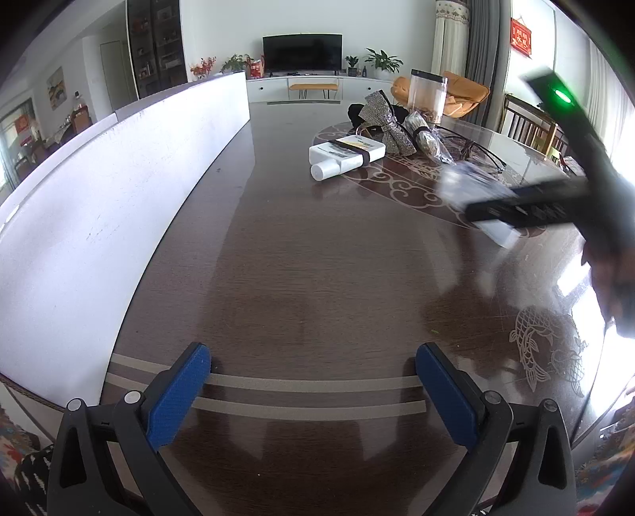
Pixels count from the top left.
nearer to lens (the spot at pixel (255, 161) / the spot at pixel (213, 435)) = the spot at pixel (213, 435)
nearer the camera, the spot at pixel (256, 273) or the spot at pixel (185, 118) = the spot at pixel (256, 273)
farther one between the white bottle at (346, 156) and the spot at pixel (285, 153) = the spot at pixel (285, 153)
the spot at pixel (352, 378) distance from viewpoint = 11.0 cm
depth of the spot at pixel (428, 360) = 9.5 cm
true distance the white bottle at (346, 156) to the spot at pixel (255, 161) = 10.5 cm
